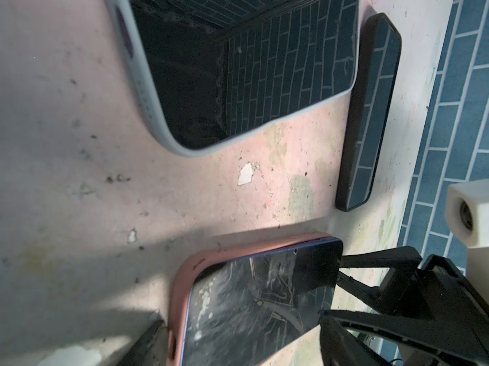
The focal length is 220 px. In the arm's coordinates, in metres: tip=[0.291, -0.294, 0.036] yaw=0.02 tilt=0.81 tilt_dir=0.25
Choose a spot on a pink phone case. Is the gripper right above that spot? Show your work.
Pink phone case: at (178, 309)
Going straight down, the gripper lands at: (222, 313)
Gap right in the picture ~ -0.018 m
Gap up in the picture ~ 0.008 m
Picture right, in the arm's axes = (cos(yaw), sin(yaw)) = (cos(0.02), sin(0.02)) = (1.000, 0.020)
Picture up, in the arm's axes = (-sin(yaw), cos(yaw)) = (-0.020, 1.000)
Move = gap right * picture right + gap up * picture up = -0.018 * (1.000, 0.020) + 0.008 * (-0.020, 1.000) = (-0.018, 0.008) m
New position = tip + move = (0.291, -0.294) + (-0.018, 0.008) = (0.273, -0.286) m
Distance to move = sqrt((-0.018)**2 + 0.008**2) = 0.01970 m
Lined up (within 0.02 m)? 0.01970 < 0.02, so yes
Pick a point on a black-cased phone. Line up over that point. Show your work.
Black-cased phone: at (372, 106)
Going straight down, the gripper lands at: (222, 313)
Gap right in the picture ~ 0.172 m
Gap up in the picture ~ 0.094 m
Picture right, in the arm's axes = (cos(yaw), sin(yaw)) = (cos(0.02), sin(0.02)) = (1.000, 0.020)
Picture up, in the arm's axes = (-sin(yaw), cos(yaw)) = (-0.020, 1.000)
Move = gap right * picture right + gap up * picture up = 0.172 * (1.000, 0.020) + 0.094 * (-0.020, 1.000) = (0.170, 0.097) m
New position = tip + move = (0.291, -0.294) + (0.170, 0.097) = (0.461, -0.197) m
Distance to move = sqrt(0.170**2 + 0.097**2) = 0.196 m
Already lined up (within 0.02 m)? 0.196 >= 0.02, so no
